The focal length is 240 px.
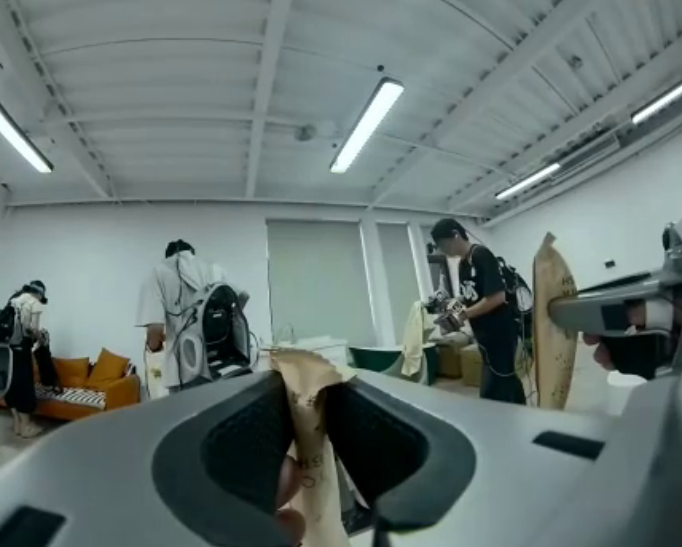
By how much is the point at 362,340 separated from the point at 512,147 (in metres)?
3.377

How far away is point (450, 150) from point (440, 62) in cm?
134.9

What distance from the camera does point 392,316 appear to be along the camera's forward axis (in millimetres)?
3625

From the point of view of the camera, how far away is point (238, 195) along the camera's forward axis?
109.35 inches

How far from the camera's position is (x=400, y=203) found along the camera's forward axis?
3.766 m

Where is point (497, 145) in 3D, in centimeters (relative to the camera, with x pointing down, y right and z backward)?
(-159.0, 207.5, -262.4)

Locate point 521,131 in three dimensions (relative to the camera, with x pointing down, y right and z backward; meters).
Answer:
(-1.663, 2.271, -2.336)

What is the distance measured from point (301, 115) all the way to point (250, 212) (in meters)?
1.537

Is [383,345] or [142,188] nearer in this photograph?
[142,188]

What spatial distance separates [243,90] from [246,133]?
0.508 metres

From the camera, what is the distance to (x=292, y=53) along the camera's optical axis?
1.262 meters

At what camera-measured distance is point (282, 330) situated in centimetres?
296.6

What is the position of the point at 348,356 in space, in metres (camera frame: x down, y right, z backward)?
(1.043, 0.099, -2.984)

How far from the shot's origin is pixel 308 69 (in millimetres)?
1417

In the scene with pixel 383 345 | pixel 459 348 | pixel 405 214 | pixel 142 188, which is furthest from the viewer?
pixel 405 214

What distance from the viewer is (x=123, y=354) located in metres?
2.071

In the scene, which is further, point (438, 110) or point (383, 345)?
point (383, 345)

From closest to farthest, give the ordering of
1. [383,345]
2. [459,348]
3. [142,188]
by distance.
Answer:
[142,188]
[459,348]
[383,345]

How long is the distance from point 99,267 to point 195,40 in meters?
2.709

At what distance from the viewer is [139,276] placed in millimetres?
2292

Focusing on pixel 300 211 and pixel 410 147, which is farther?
pixel 300 211

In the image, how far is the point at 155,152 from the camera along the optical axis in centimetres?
187.8

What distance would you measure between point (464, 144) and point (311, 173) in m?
1.938
